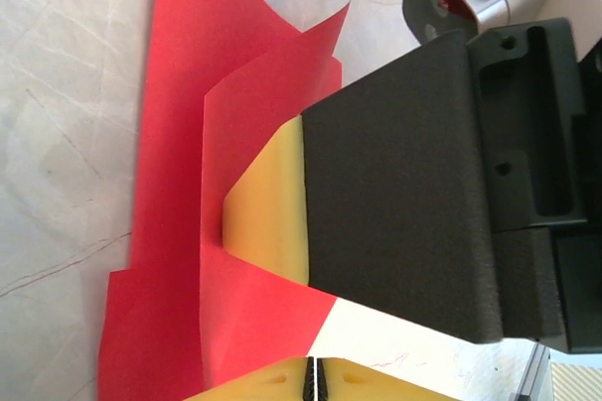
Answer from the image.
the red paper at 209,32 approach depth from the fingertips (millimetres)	70
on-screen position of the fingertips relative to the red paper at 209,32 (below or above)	below
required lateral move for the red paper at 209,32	left
